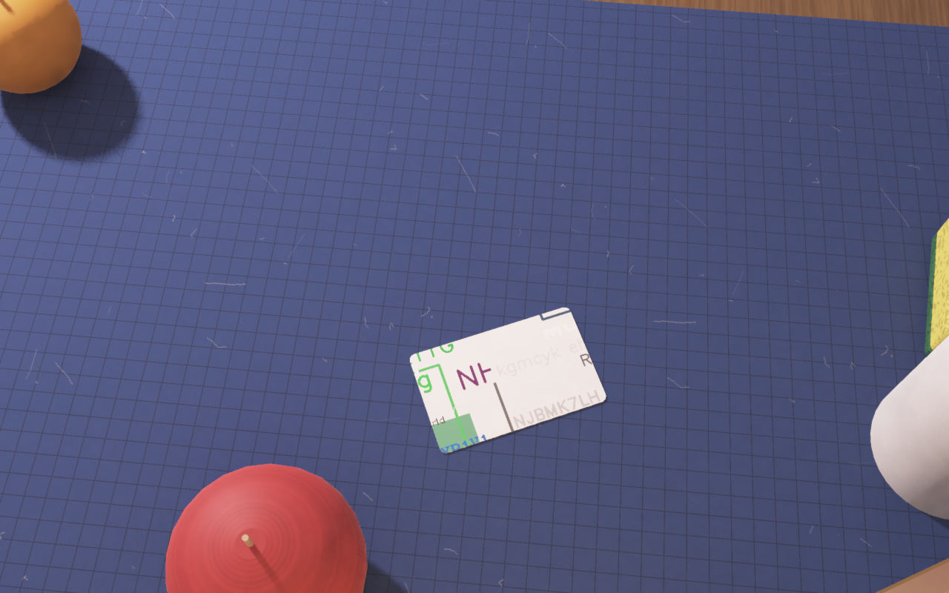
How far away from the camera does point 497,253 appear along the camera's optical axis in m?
0.543

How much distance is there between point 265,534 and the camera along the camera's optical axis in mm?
402

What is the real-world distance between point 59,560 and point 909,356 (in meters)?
0.421

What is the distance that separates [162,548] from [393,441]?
4.59 inches

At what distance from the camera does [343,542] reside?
1.365 feet

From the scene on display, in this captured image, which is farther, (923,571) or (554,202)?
(554,202)

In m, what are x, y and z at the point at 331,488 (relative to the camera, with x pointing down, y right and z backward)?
(0.081, -0.061, -0.435)

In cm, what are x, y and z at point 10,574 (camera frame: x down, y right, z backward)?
(12.7, -21.2, -47.0)

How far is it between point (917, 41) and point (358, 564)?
1.452 ft

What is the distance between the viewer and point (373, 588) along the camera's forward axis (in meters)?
0.468

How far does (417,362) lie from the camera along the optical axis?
1.691 feet

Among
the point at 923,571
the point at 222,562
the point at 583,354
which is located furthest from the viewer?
the point at 583,354

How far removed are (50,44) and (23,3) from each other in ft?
0.079

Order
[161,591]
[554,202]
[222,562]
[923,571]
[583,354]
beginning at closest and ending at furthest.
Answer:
[923,571] < [222,562] < [161,591] < [583,354] < [554,202]

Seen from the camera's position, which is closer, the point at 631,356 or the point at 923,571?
the point at 923,571

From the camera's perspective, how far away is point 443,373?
51.3cm

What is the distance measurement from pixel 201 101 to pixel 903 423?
405mm

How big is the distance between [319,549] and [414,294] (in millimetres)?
164

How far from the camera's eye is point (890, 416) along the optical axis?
47.7cm

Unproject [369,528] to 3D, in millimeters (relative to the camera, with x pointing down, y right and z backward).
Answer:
(108, -49, -480)

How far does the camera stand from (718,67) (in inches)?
23.52

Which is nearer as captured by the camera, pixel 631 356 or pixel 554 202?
pixel 631 356

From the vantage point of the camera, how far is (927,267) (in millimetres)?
540
